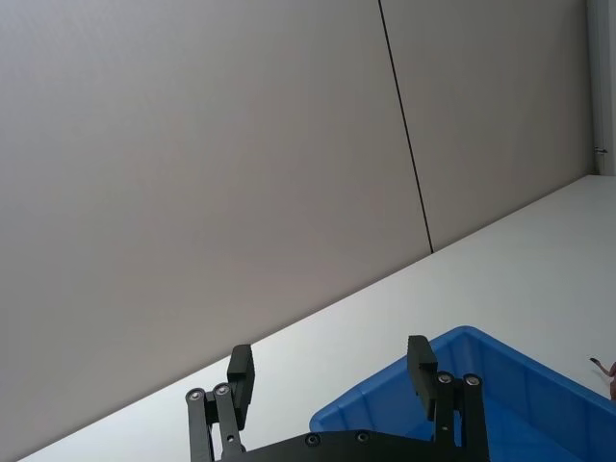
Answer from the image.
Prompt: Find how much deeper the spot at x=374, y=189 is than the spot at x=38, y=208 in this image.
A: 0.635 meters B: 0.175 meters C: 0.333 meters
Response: B

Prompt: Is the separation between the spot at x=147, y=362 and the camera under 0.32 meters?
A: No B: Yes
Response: A

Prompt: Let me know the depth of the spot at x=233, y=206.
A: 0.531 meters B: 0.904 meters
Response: A

